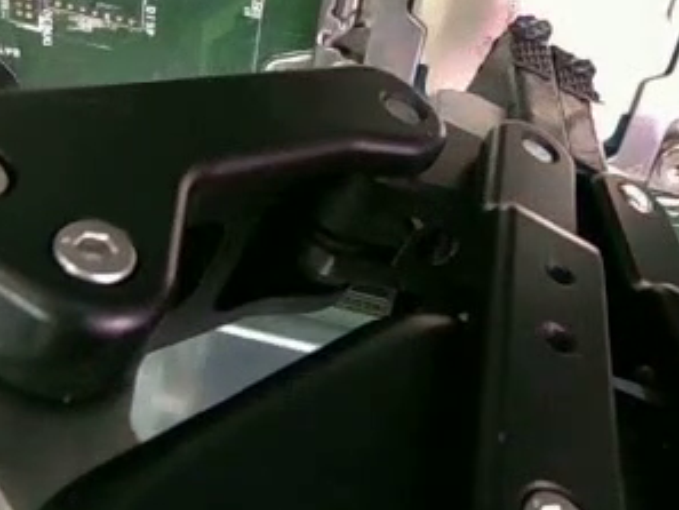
Find the depth of the surface at (494, 21). Tell me briefly.
Depth: 0.162 m.
Find the depth of the surface at (449, 62). Answer in a sentence.
The surface at (449, 62) sits about 0.169 m away.
So how far away from us is the surface at (524, 339) in this picture? Tell me briefly.
Estimated at 0.080 m.
